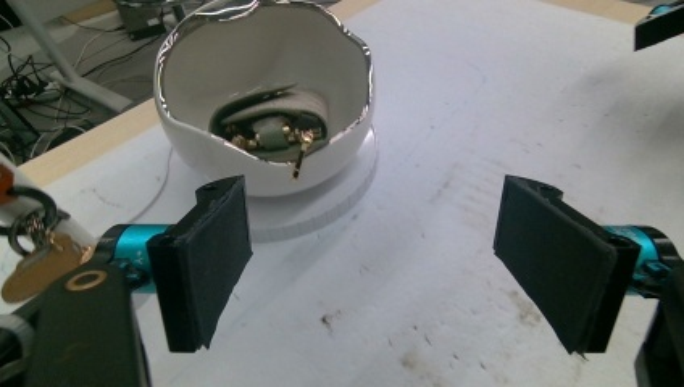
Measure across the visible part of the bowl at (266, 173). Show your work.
Actual size ≈ 12.5 cm
Edge pixels: (155, 98), (373, 98)
Size in pixels = 373 - 155 = 218 px
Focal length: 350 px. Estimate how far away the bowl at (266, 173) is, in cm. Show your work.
Distance from the camera = focal length · actual size / size in pixels = 350 · 12.5 / 218 = 20.1 cm
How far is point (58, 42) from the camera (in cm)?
173.7
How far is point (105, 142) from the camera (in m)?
0.338
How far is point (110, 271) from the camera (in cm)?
6.4
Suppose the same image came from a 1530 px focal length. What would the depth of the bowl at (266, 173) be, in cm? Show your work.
Distance from the camera = focal length · actual size / size in pixels = 1530 · 12.5 / 218 = 87.7 cm
